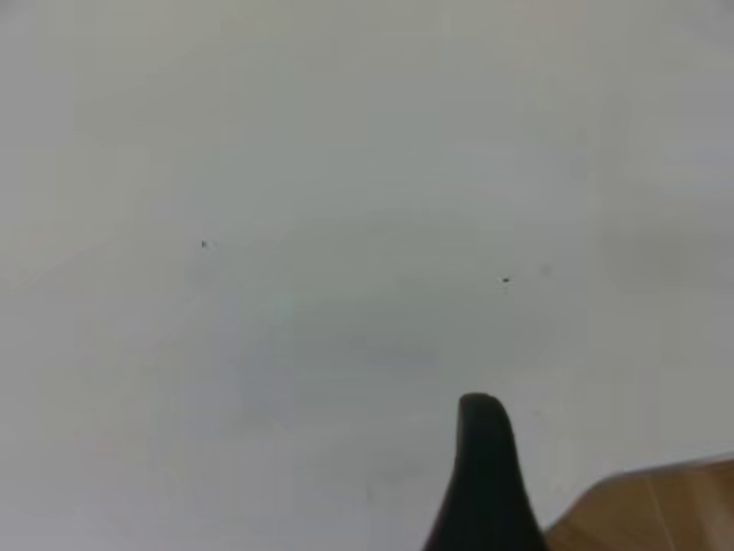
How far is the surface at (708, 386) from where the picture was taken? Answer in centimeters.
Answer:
43.1 centimeters
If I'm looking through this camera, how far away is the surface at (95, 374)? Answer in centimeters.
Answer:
45.8 centimeters
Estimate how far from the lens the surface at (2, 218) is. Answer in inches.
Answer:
20.3 inches
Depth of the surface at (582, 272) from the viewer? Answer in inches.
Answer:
18.5 inches
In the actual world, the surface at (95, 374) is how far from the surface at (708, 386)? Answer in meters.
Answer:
0.384 meters
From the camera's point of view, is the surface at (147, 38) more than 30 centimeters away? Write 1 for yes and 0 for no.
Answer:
1
